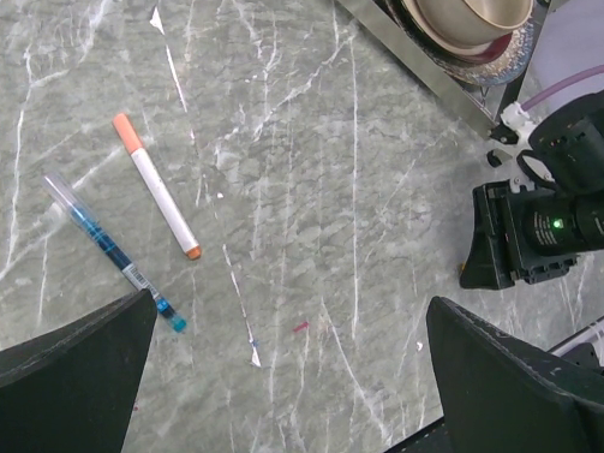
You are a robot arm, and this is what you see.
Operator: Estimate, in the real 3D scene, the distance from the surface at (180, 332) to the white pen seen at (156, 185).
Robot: approx. 0.113 meters
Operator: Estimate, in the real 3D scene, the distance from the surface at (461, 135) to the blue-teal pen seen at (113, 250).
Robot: approx. 0.444 meters
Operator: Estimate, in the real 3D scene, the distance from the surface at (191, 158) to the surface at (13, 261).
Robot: approx. 0.152 meters
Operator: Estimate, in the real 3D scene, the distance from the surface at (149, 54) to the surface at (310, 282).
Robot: approx. 0.237 meters
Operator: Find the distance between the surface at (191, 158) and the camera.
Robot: approx. 0.393 meters
